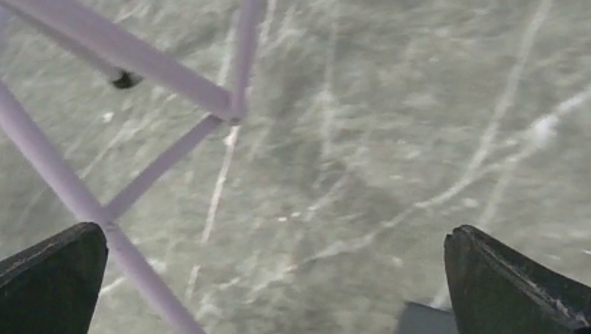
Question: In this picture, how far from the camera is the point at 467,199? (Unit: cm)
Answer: approx. 33.4 cm

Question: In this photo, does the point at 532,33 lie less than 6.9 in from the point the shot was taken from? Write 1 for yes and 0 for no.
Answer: 0

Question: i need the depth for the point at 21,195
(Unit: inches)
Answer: approx. 24.9 in

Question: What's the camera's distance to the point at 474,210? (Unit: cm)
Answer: approx. 33.0 cm

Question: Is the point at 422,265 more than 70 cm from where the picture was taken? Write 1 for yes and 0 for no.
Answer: 0

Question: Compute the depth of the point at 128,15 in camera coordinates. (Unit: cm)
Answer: approx. 62.3 cm

